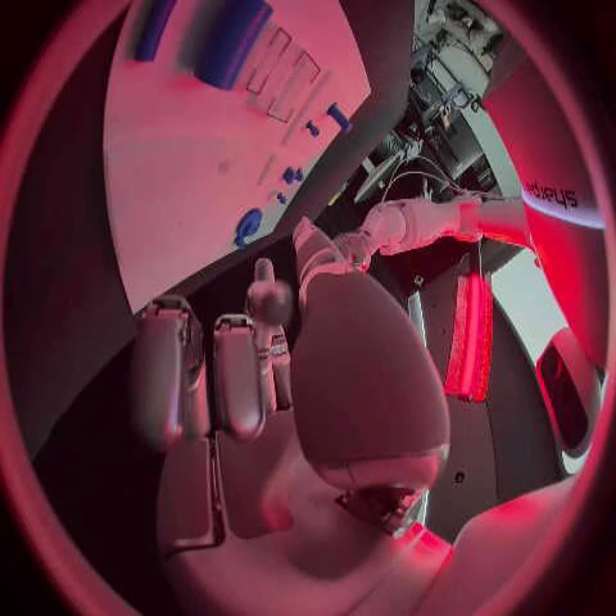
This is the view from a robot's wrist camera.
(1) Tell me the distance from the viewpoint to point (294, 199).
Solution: Close to 43.6 cm.
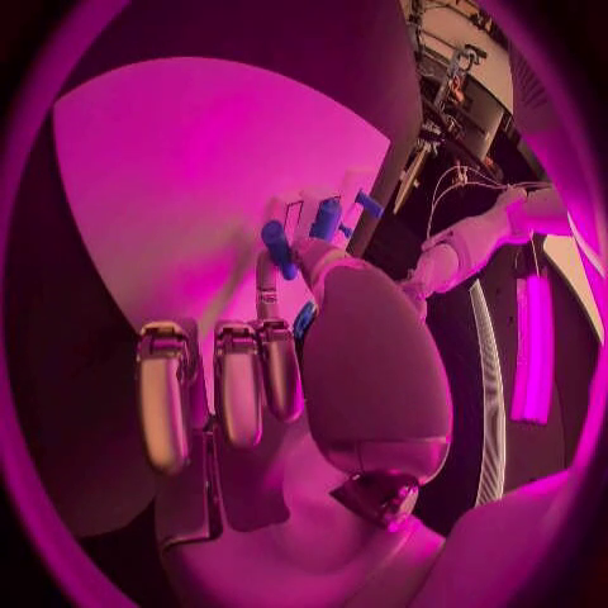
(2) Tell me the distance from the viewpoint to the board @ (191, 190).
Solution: Close to 6.6 cm.
